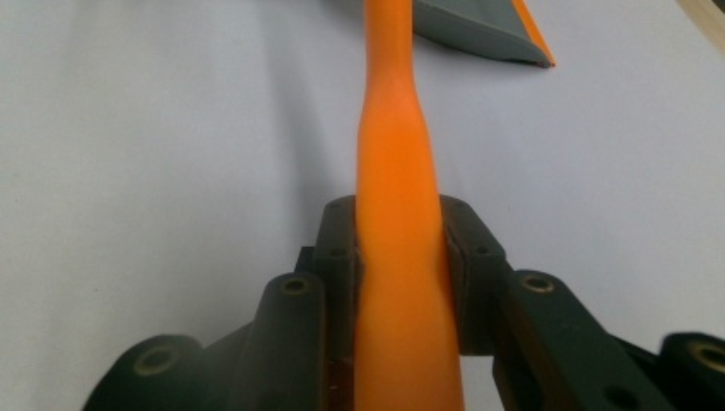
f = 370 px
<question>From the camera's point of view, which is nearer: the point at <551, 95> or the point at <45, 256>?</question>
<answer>The point at <45, 256></answer>
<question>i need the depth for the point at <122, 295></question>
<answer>13.6 centimetres</answer>
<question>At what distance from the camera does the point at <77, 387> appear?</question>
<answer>12.0 centimetres</answer>
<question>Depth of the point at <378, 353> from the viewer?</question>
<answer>7.2 centimetres</answer>
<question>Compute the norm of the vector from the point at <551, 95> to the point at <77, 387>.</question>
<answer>27.4 centimetres</answer>
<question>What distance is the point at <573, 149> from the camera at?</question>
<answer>21.2 centimetres</answer>
